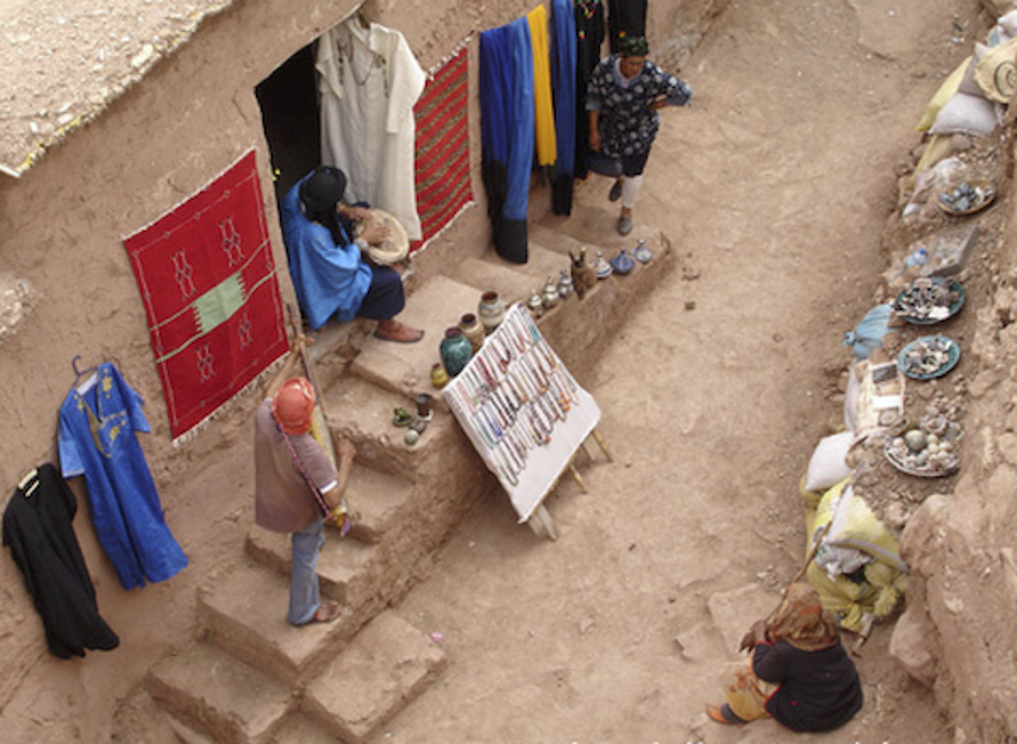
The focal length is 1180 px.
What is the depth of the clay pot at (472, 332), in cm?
689.1
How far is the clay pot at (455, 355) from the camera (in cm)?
677.3
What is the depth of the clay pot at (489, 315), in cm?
703.5
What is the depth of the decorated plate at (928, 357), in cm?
641.8
